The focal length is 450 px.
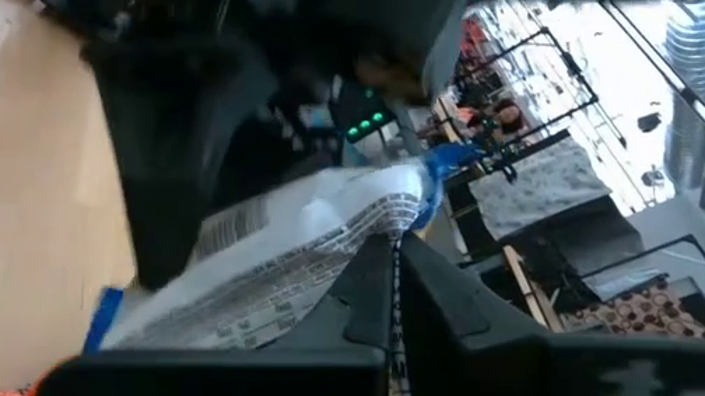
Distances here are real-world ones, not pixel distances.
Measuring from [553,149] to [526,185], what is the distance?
19.34 inches

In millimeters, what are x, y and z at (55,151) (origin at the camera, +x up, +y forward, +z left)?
(46, 438, 297)

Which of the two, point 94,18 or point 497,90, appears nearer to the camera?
point 94,18

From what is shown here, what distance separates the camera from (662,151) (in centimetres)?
393.8

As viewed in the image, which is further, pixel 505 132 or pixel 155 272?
pixel 505 132

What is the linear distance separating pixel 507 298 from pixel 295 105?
3.115 metres

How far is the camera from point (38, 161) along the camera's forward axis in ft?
1.372

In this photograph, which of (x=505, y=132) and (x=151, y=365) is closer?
(x=151, y=365)

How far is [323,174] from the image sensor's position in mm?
133

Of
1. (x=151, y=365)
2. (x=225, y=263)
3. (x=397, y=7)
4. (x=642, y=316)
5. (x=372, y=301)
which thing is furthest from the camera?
(x=642, y=316)

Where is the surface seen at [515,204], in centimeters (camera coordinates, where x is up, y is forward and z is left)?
(-7.3, 515.7, -181.7)

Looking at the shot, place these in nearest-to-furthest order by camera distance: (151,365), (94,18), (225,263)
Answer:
(151,365)
(225,263)
(94,18)

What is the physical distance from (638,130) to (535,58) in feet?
3.560

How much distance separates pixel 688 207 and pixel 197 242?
4739 mm

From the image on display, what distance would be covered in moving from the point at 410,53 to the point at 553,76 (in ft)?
14.646

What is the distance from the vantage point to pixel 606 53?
3996mm

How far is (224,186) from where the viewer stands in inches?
7.70

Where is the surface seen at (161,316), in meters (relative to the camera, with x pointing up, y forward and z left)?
(-0.035, 0.133, 0.057)

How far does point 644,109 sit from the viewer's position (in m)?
3.918

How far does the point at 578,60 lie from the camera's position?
4.130 meters

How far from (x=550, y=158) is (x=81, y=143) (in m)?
5.242

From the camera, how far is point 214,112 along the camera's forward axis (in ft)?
0.464

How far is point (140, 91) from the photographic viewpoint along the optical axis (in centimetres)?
14.8
